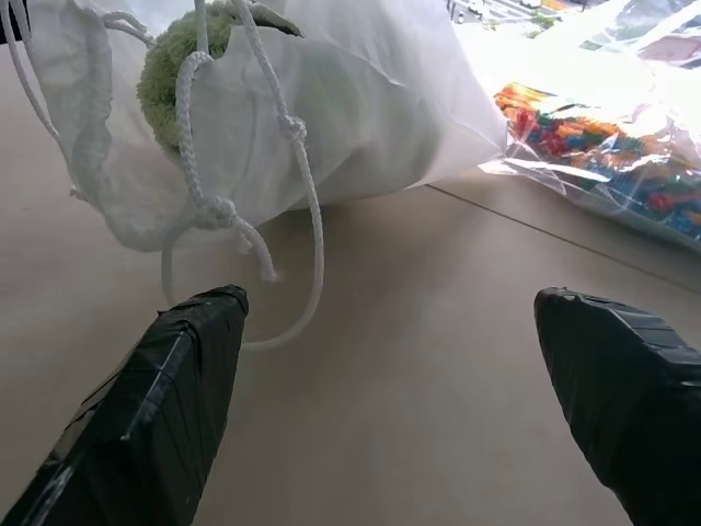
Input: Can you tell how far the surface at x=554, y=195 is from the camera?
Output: 0.285 m
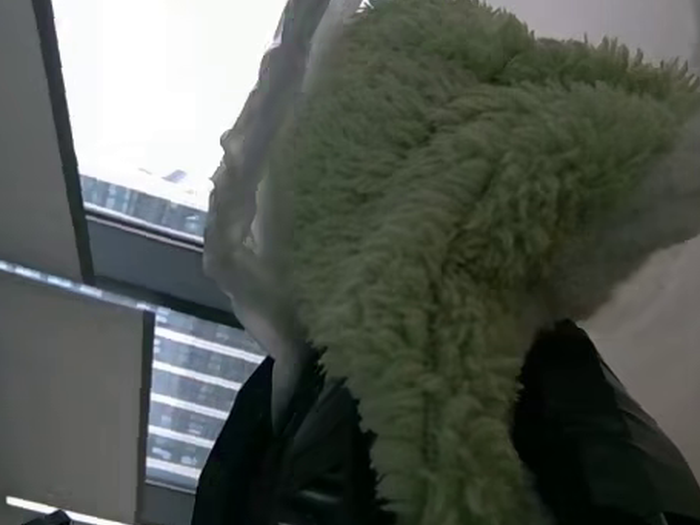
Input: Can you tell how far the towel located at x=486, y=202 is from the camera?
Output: 0.063 m
